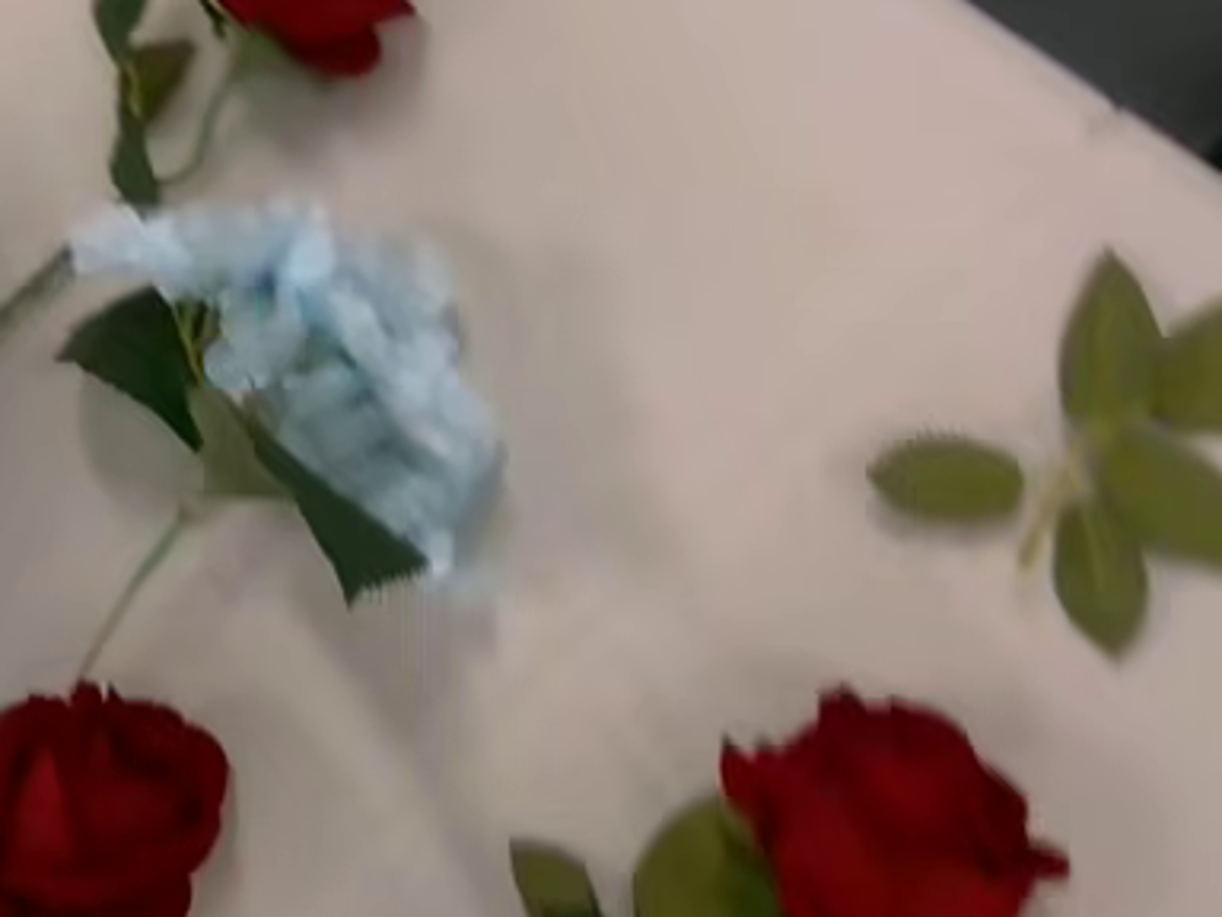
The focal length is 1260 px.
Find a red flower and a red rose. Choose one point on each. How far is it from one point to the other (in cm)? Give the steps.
Red flower: pixel (87, 816), depth: about 38.0 cm
Red rose: pixel (892, 851), depth: about 31.5 cm
Gap in the image plane: about 22.5 cm
Depth gap = 38.0 - 31.5 = 6.5 cm
Total distance = sqrt(gap in the image plane^2 + depth gap^2) = sqrt(22.5^2 + 6.5^2) = 23.4 cm
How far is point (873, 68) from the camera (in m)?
0.447
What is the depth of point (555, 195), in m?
0.470
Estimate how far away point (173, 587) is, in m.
0.468
